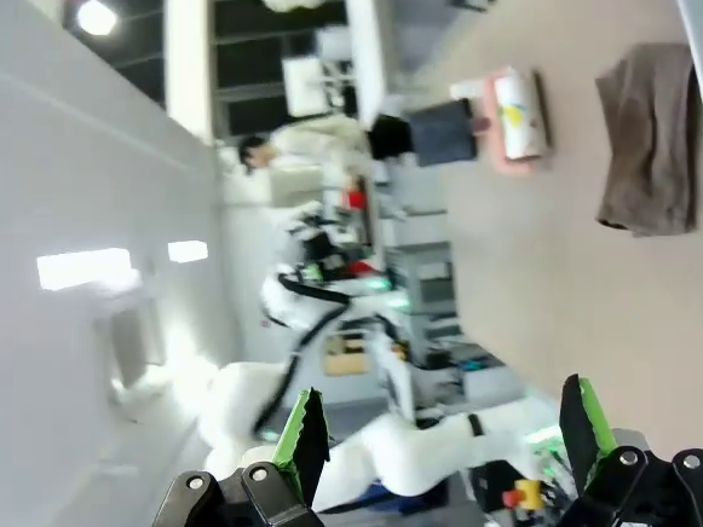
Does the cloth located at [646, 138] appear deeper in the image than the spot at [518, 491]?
Nope.
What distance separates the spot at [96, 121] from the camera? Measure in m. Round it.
It's about 2.60 m away.
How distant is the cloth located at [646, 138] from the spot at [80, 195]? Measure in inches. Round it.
My estimate is 111 in.
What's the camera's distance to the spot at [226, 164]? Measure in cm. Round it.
The depth is 578 cm.
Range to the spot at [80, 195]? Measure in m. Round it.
Somewhere near 2.36 m.
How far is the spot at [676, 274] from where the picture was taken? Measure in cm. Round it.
It's roughly 31 cm from the lens.
